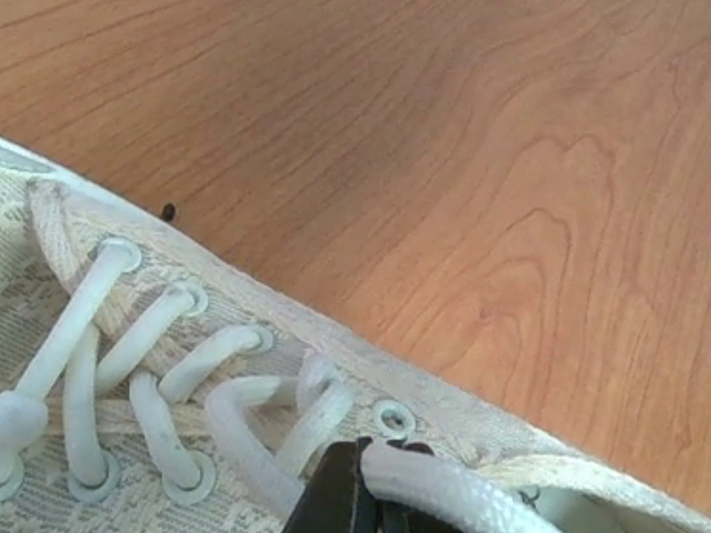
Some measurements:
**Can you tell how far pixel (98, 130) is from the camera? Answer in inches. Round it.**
About 9 in

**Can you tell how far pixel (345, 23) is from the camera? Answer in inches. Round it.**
About 11 in

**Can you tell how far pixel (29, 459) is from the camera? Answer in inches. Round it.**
About 5 in

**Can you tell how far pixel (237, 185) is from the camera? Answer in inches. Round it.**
About 9 in

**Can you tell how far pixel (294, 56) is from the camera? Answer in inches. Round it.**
About 11 in

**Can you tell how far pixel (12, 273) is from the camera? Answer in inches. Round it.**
About 6 in

